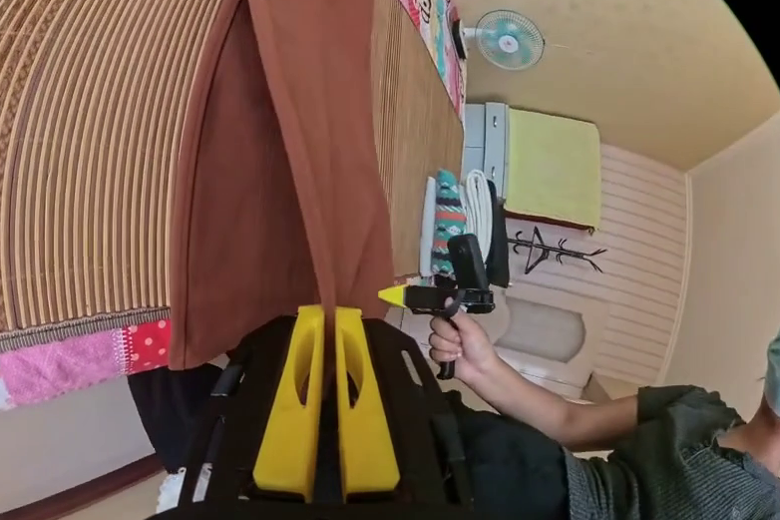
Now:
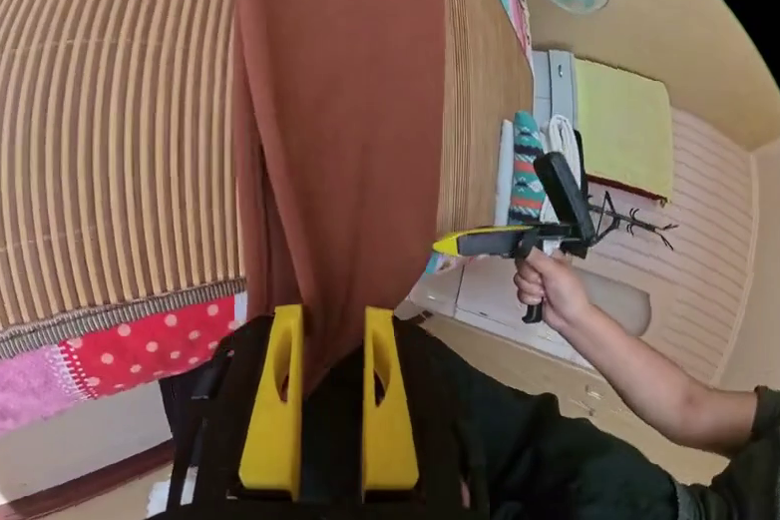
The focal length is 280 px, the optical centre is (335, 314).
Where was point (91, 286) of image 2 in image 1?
[150, 297]
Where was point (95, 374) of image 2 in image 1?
[138, 353]
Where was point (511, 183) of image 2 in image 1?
[433, 229]
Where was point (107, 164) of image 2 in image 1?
[165, 229]
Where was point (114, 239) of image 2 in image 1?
[165, 271]
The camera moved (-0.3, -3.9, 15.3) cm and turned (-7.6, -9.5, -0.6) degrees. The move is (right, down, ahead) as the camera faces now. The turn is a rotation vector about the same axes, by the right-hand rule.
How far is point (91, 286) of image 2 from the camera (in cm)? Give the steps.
Same point in image 1: (150, 297)
Lens distortion: too large to triangulate
Depth by eye ≈ 13.1 cm
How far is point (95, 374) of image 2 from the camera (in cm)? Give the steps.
Same point in image 1: (138, 353)
Lens distortion: too large to triangulate
Depth by eye ≈ 15.3 cm
